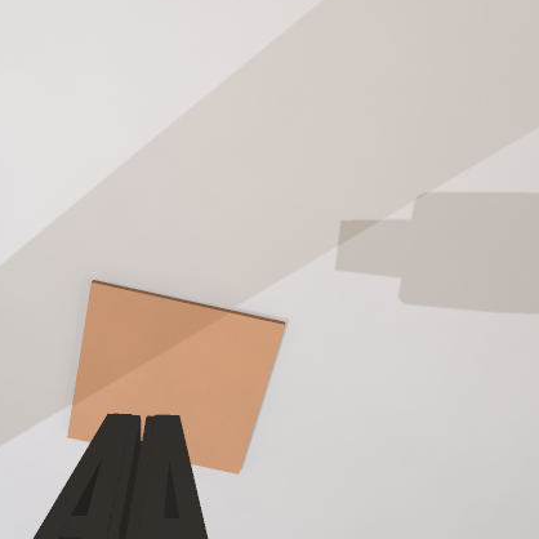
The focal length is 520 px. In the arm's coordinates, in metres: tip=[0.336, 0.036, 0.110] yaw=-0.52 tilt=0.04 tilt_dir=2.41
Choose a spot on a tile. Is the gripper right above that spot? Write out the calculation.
Tile: pixel (174, 369)
Going straight down, the gripper lands at: (190, 241)
Error right in the image ≈ -0.006 m
Error up in the image ≈ -0.054 m
Image right, in the arm's axes = (cos(yaw), sin(yaw)) = (cos(-0.52), sin(-0.52)) = (0.868, -0.497)
Image up, in the arm's axes = (-sin(yaw), cos(yaw)) = (0.497, 0.868)
Move = error right × image right + error up × image up = -0.006 × (0.868, -0.497) + (-0.054) × (0.497, 0.868) = (-0.032, -0.044) m
New position = tip + move = (0.336, 0.036) + (-0.032, -0.044) = (0.304, -0.008) m
Distance to move = √((-0.032)² + (-0.044)²) = 0.054 m
Lined up (within 0.02 m)? 0.054 ≥ 0.02, so no
